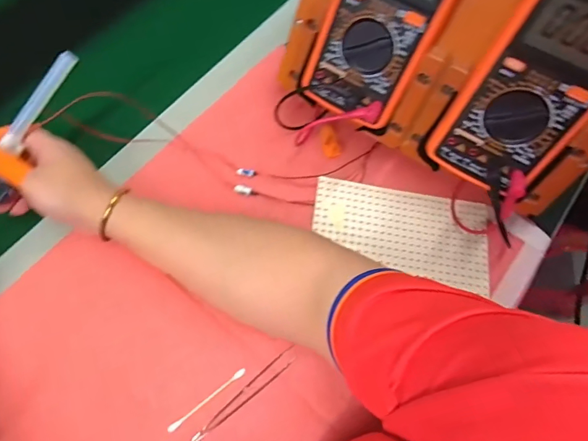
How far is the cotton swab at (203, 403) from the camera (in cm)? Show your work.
Opposite edges: (167, 432), (245, 369)
True span ~ 8.0 cm
Apparent span = sqrt((245 - 167)**2 + (432 - 369)**2) = 100 px
Focal length ~ 420 px
Distance = focal length * true span / apparent span = 420 * 8.0 / 100 = 33.6 cm
